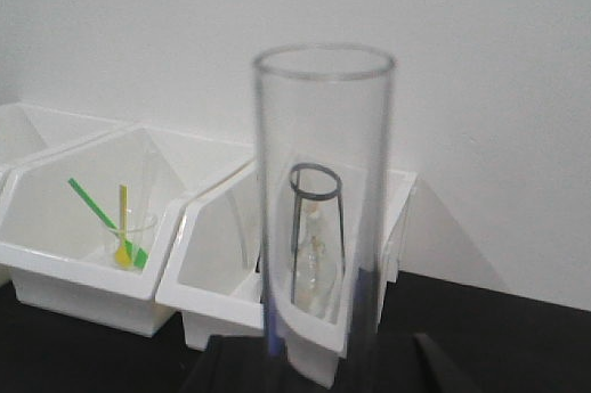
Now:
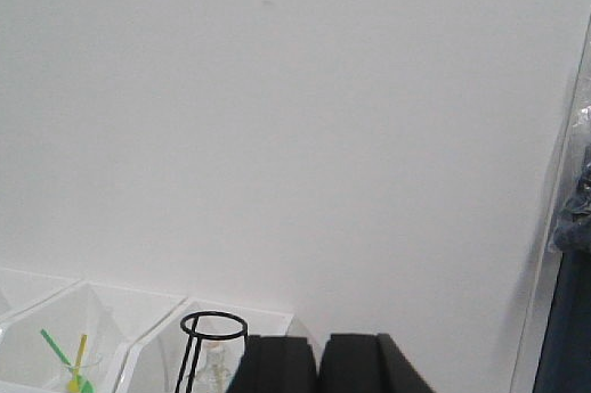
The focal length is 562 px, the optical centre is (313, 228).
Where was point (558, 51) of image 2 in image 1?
out of view
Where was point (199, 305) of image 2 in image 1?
[285, 158]
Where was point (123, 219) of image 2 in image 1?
[181, 35]
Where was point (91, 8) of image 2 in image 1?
out of view
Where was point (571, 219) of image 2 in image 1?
out of view
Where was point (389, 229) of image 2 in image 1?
[580, 38]
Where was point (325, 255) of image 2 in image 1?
[470, 84]
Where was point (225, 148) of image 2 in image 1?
out of view
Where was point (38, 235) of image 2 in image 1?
[77, 61]
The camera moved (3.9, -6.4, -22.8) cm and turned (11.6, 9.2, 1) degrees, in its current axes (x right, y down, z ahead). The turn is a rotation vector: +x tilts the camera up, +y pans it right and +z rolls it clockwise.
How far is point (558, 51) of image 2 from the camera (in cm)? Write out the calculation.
Same point in image 1: out of view, so can't triangulate
Depth by eye ≈ 69.5 cm
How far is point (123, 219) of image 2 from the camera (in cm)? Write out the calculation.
Same point in image 1: (181, 35)
Lens distortion: small
Corrected for the turn = (181, 35) rotated by (-11.6, -9.2, -1) degrees = (87, 152)
Parallax in y = 152 − 219 = -67 px
Pixels from centre = 152 − 228 = -76 px
Depth = (focal length × move down − pixels from centre × move ahead) ÷ parallax = (562 × (-6.4) − (-76) × (-22.8)) ÷ (-67) = (-3596.8 − 1732.8) ÷ (-67) = -5329.6 ÷ (-67) = 79.5 cm
